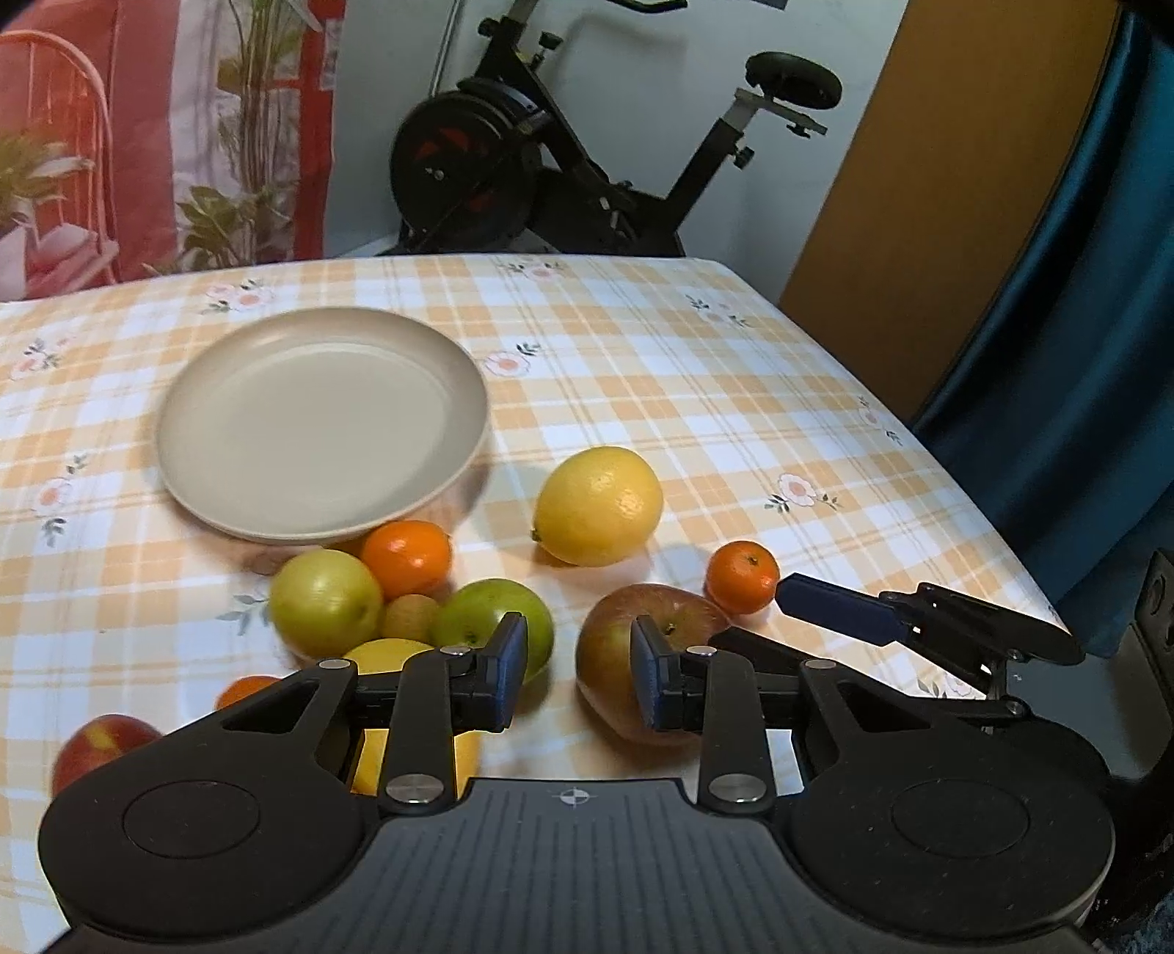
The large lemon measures 0.06 metres across.
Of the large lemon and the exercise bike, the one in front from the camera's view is the large lemon.
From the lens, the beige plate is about 0.29 metres away.
